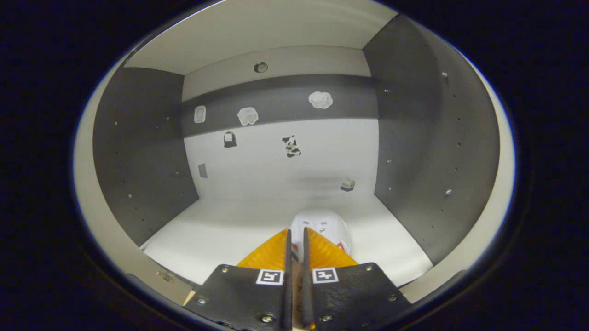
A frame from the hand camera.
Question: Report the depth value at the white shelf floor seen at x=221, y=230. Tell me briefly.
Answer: 9.0 in or so.

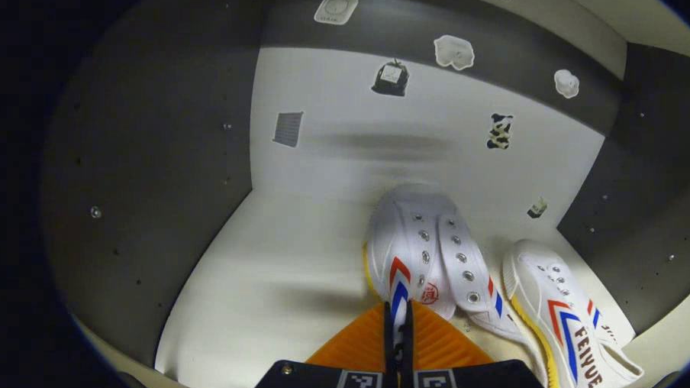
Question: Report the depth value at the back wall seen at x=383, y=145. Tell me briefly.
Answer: 8.9 in or so.

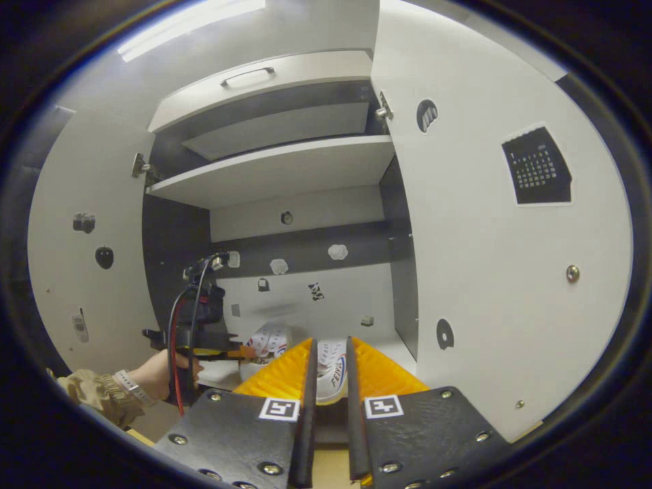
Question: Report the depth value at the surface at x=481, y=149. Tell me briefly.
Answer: 3.9 in or so.

